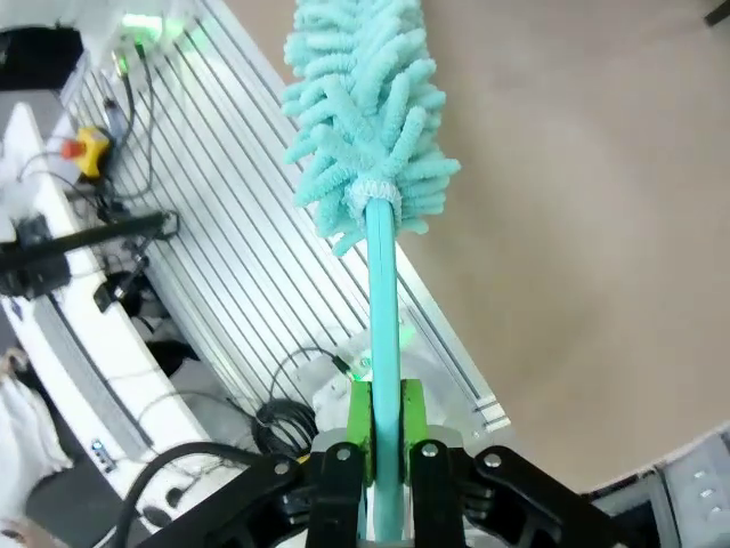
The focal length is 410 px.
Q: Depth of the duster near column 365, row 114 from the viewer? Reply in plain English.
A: I'd estimate 0.139 metres.
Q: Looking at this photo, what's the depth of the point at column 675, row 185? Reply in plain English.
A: The depth is 0.293 metres.
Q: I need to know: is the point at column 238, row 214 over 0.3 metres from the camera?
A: yes
